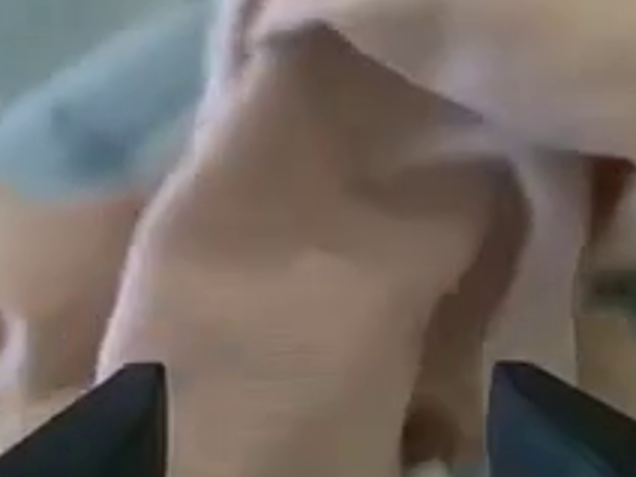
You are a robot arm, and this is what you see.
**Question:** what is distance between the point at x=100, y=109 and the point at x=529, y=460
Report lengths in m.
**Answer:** 0.324 meters

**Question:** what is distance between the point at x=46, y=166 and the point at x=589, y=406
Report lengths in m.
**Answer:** 0.326 meters

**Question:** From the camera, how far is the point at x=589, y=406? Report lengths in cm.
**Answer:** 9.3 centimeters

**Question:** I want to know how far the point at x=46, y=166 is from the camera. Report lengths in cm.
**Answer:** 38.7 centimeters

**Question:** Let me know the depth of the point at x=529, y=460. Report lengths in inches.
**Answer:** 3.6 inches

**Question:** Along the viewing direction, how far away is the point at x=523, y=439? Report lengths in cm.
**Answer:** 9.3 centimeters

